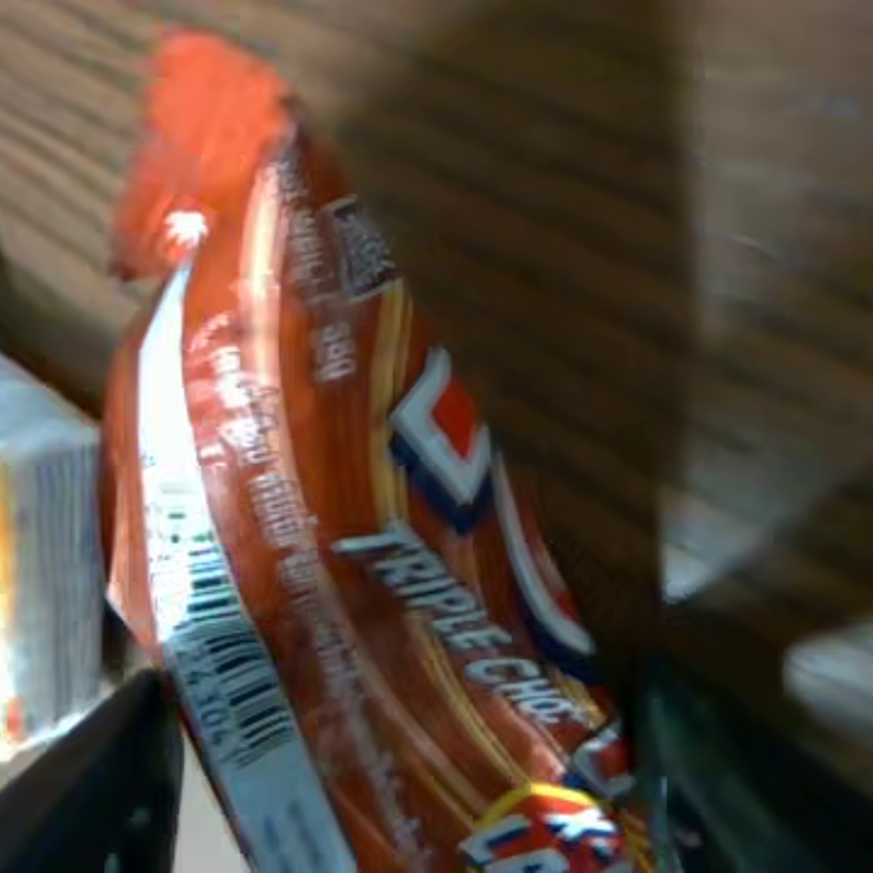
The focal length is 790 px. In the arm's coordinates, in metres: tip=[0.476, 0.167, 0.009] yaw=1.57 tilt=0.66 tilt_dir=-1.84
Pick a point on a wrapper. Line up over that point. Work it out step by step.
Wrapper: at (338, 592)
Where the gripper would land: (386, 722)
Gap right in the picture ≈ 0.001 m
Gap up in the picture ≈ 0.021 m
Picture right, in the arm's axes = (cos(yaw), sin(yaw)) = (cos(1.57), sin(1.57)) = (0.001, 1.000)
Picture up, in the arm's axes = (-sin(yaw), cos(yaw)) = (-1.000, 0.001)
Move = gap right × picture right + gap up × picture up = 0.001 × (0.001, 1.000) + 0.021 × (-1.000, 0.001) = (-0.021, 0.001) m
Goal = tip + move = (0.476, 0.167) + (-0.021, 0.001) = (0.455, 0.168) m
Length of the move = √((-0.021)² + 0.001²) = 0.021 m
Lined up already (within 0.02 m)? 0.021 ≥ 0.02, so no
